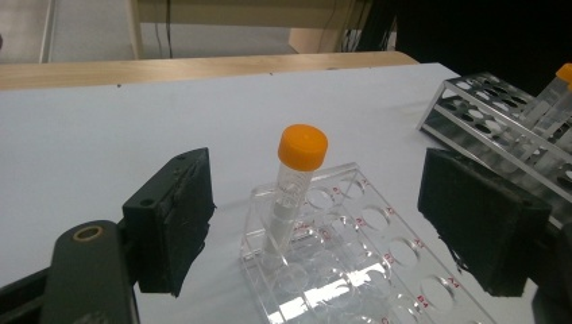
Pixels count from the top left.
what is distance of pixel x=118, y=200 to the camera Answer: Its depth is about 8.9 in.
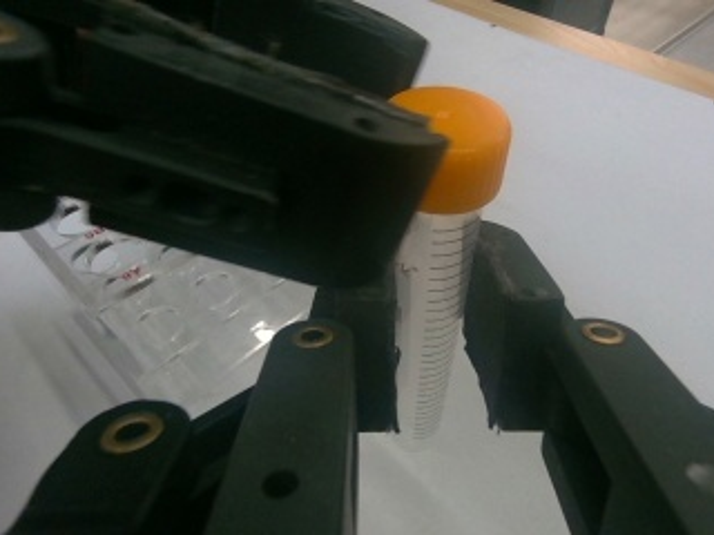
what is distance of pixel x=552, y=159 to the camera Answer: Its depth is about 11.7 in.
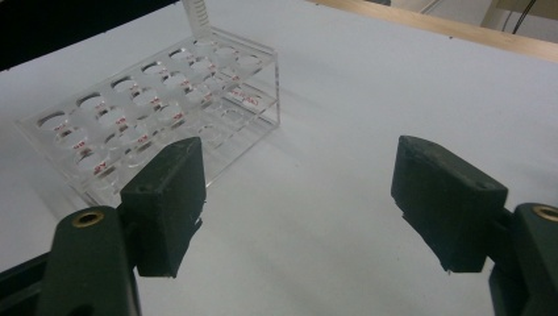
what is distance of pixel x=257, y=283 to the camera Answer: Its depth is about 6.7 in.
